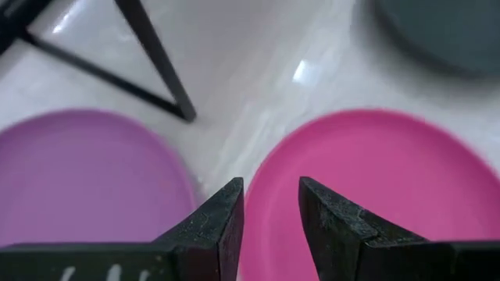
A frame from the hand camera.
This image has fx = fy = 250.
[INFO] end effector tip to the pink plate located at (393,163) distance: 16 cm
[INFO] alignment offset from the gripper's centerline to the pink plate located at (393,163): right 11 cm / down 4 cm
